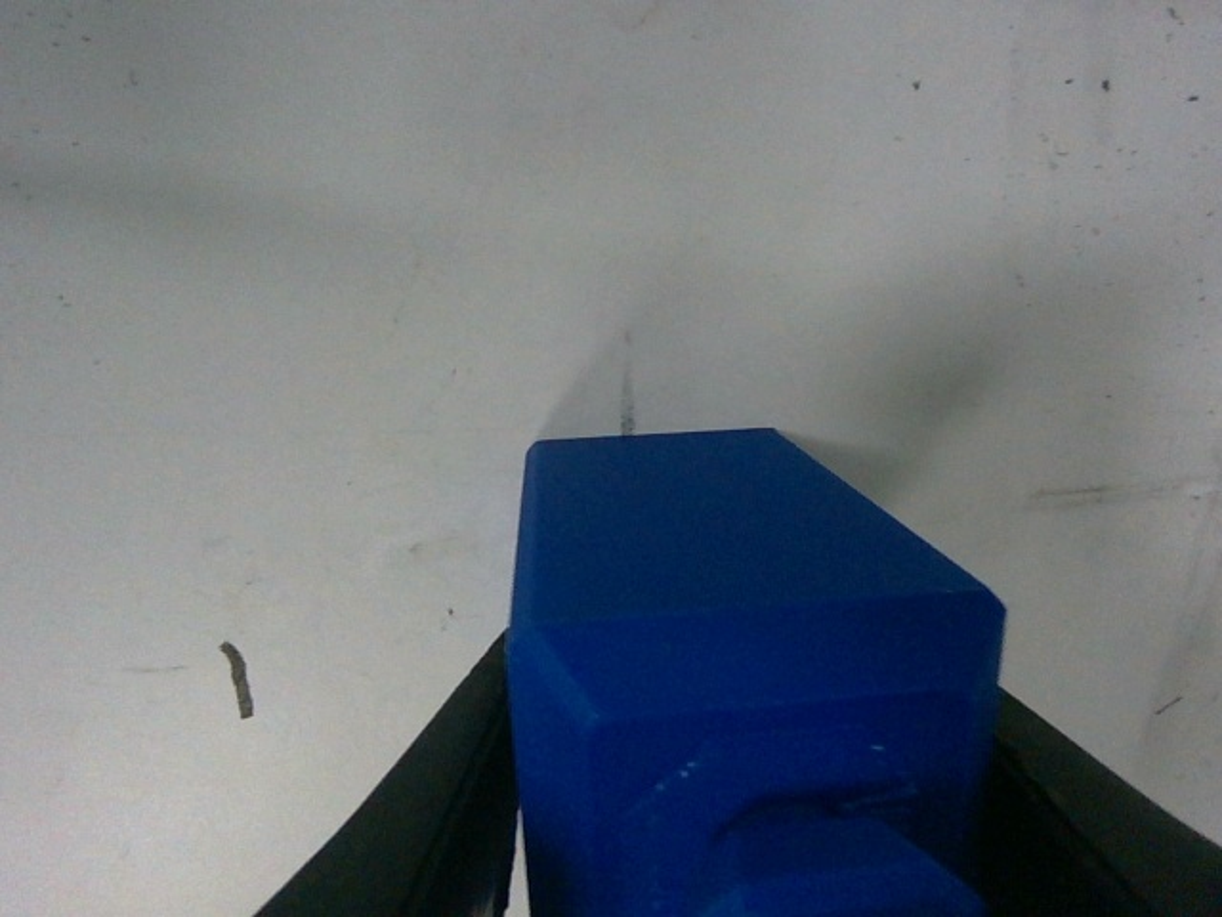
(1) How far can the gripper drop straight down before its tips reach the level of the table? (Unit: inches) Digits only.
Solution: 1.7
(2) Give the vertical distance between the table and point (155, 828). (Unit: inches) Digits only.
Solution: 0.0
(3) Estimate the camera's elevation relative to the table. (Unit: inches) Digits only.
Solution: 5.2
